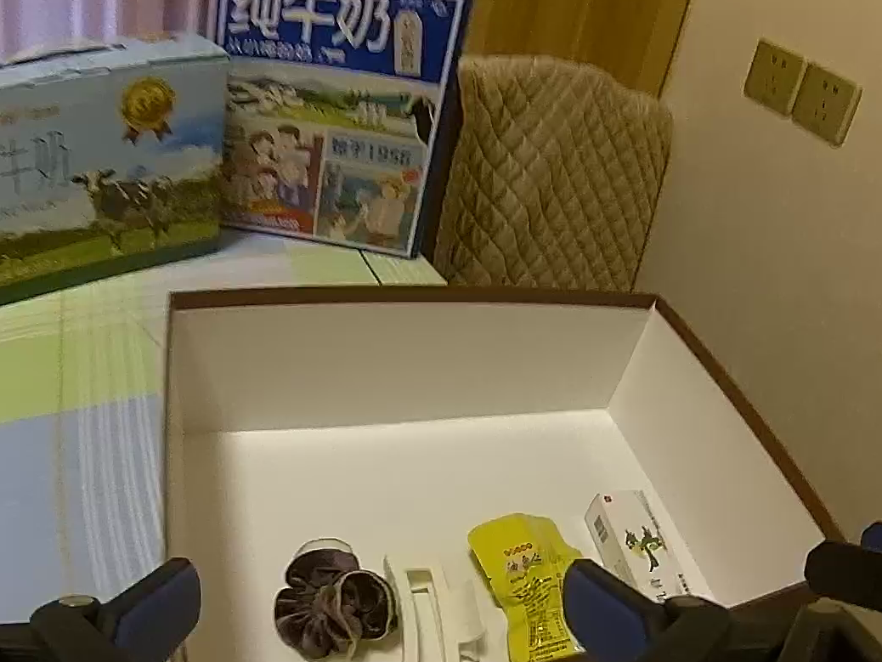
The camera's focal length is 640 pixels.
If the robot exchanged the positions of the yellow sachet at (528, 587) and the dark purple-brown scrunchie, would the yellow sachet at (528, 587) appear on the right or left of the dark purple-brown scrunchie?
Left.
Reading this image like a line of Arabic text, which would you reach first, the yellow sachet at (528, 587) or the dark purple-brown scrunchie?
The yellow sachet.
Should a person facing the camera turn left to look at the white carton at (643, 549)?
Yes.
